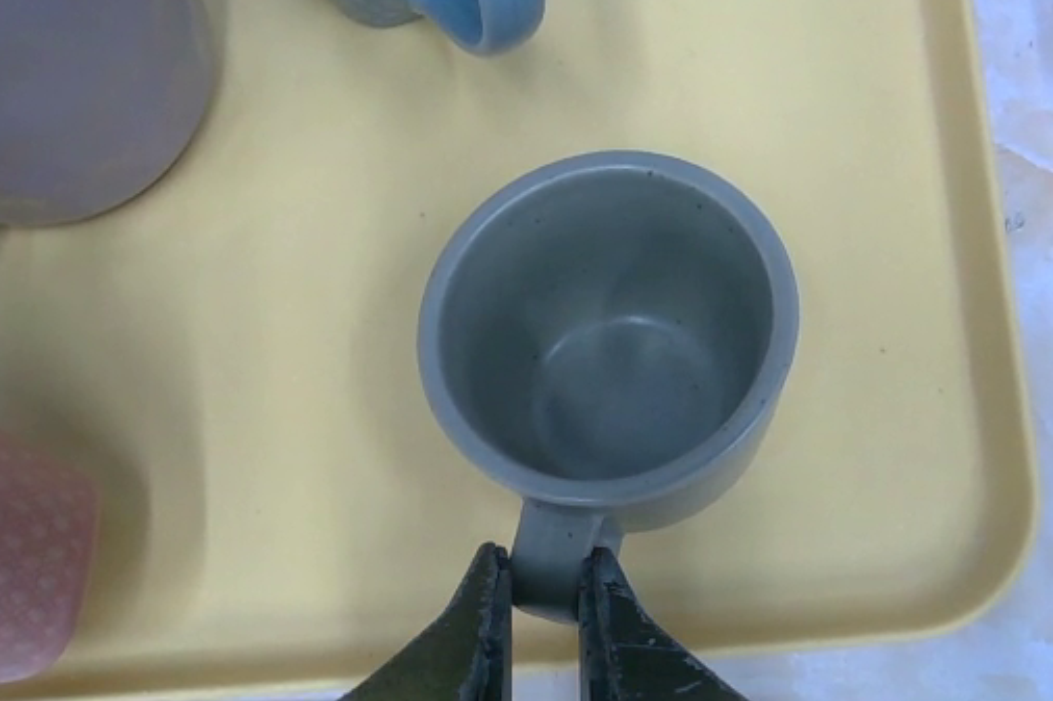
If the grey-green cup stays put and the purplish mug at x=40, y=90 is nudged so they separate, which way is the purplish mug nudged, right or left, as the camera sees it?
Left.

If the photo were rotated 90 degrees counterclockwise, would the grey-green cup appear above or below the purplish mug?
Above.

Compared with the right side of the image, does the left side show less or more of the yellow tray at x=200, y=344?
More.

